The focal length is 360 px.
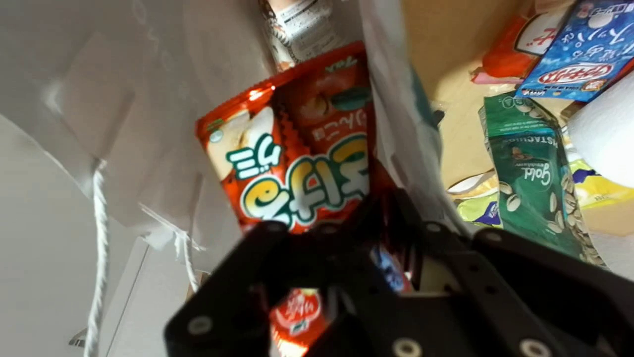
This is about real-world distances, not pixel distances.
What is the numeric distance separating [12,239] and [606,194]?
5.768ft

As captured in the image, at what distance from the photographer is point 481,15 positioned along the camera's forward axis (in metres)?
0.34

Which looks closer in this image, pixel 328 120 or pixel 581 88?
pixel 328 120

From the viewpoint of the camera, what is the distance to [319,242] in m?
0.12

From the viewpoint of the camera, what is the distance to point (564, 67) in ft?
1.19

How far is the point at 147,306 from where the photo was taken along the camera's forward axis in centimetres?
103.2

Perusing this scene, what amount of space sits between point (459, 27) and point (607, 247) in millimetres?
622

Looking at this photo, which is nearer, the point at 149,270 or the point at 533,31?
the point at 533,31

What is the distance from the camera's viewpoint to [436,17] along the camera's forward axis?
1.154 ft

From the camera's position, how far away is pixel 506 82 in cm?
39.6

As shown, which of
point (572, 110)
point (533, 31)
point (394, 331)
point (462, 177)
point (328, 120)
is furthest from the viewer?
point (462, 177)

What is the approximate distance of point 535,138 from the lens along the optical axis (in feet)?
1.29

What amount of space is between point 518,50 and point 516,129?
93mm

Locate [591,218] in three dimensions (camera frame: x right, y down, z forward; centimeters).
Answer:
(48.1, 7.0, 64.3)

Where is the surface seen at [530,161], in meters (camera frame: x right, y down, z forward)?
(0.217, -0.018, 0.373)

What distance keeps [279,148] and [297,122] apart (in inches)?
0.52

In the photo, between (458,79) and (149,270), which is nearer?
(458,79)

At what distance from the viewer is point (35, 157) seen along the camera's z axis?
1511mm

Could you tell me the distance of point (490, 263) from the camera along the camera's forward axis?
0.326ft

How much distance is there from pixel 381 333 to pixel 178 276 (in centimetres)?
112.9

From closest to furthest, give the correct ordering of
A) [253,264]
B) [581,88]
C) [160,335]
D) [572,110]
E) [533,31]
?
1. [253,264]
2. [533,31]
3. [581,88]
4. [572,110]
5. [160,335]

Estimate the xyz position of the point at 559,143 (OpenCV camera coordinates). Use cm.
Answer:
(26.6, -4.0, 40.2)

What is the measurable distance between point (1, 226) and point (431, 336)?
1742 millimetres
